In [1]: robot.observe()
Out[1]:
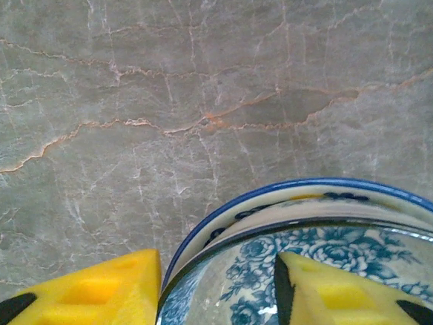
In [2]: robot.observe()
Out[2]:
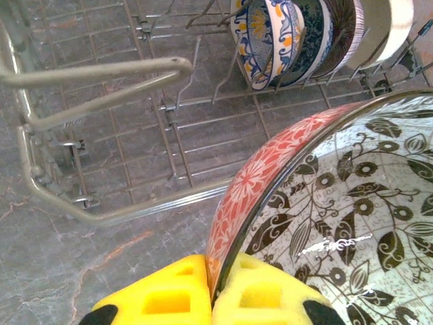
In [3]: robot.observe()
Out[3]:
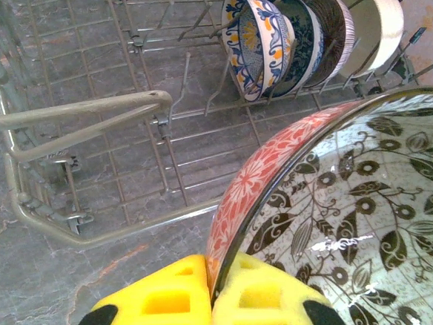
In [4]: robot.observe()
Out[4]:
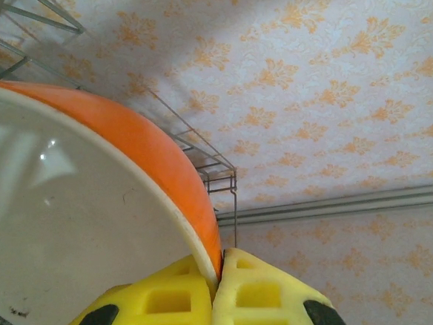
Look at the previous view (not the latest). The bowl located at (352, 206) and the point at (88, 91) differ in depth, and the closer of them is the bowl located at (352, 206).
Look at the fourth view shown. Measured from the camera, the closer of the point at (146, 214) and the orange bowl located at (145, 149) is the orange bowl located at (145, 149).
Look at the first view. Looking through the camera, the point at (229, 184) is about 15 cm away.
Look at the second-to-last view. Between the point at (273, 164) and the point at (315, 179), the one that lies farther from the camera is the point at (315, 179).
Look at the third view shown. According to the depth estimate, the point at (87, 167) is 32 cm from the camera.
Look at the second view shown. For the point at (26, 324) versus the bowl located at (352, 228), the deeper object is the point at (26, 324).
